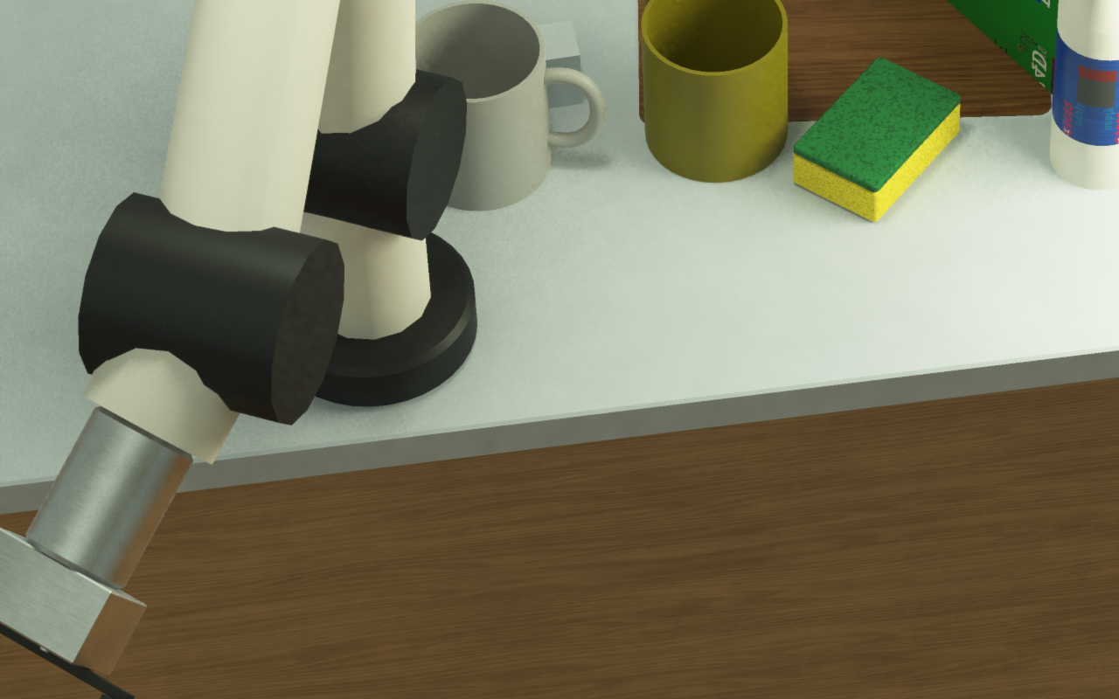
When the point at (636, 602) and the point at (886, 143) are compared by distance to the camera, the closer is the point at (886, 143).
The range from the camera to the mug at (501, 99) is 279 cm.
The sponge at (876, 139) sits 284 cm from the camera.
From where the picture was taken, the point at (552, 626) is about 364 cm away.
The point at (306, 224) has a depth from the camera of 270 cm.
Along the camera's viewing axis, the point at (561, 194) is 287 cm out.
The photo places the point at (805, 164) at a depth of 284 cm.
